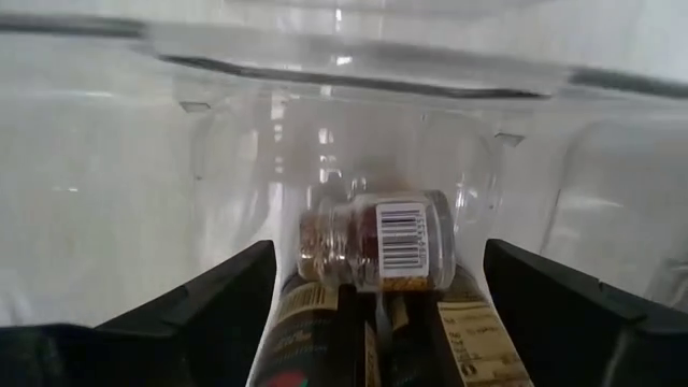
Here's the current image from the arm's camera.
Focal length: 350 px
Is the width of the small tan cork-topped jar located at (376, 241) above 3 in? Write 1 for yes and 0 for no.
0
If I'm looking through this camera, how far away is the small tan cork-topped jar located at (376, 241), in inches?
5.4 in
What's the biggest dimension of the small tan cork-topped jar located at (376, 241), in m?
0.063 m
